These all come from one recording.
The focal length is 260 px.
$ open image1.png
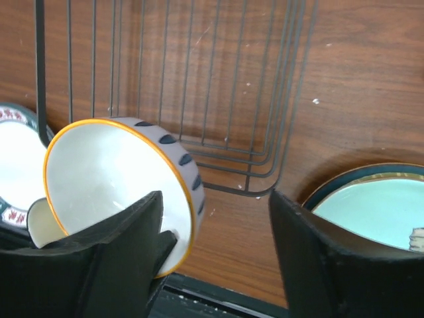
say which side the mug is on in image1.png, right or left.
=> left
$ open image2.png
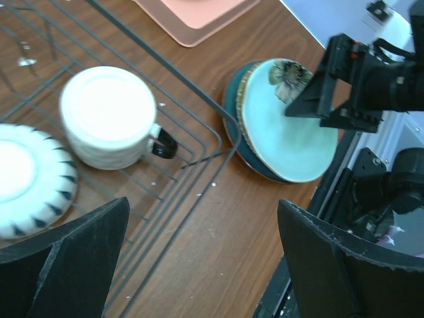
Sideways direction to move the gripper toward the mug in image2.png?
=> left
